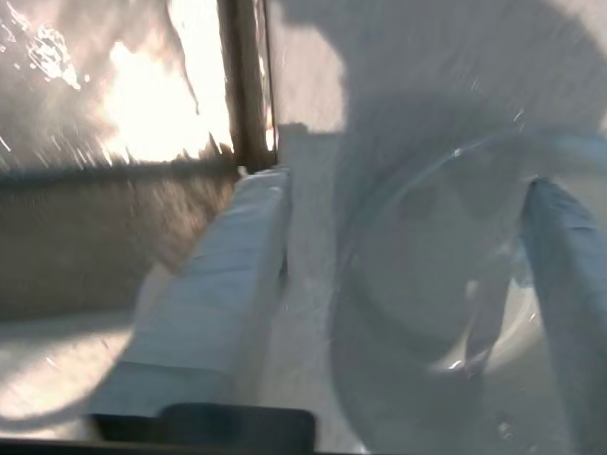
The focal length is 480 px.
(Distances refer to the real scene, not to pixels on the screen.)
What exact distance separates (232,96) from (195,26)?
0.025 metres

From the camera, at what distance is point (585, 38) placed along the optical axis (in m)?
0.175

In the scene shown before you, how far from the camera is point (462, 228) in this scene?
0.193 meters

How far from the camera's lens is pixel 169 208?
179 millimetres

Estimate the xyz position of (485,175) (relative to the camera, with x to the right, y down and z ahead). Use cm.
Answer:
(7.6, -2.2, 18.9)

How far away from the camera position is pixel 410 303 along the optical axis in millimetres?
200

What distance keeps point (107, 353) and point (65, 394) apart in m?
0.022

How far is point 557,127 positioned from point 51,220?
19.9cm

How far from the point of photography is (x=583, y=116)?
185 mm

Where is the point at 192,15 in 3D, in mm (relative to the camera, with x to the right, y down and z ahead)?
(-37, -71, 163)

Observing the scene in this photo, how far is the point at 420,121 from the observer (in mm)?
181

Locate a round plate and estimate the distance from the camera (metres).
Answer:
(434, 295), 0.200 metres

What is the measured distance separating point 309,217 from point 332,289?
0.033m

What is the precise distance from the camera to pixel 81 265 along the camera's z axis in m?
0.181

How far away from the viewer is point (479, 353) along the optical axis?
0.207m
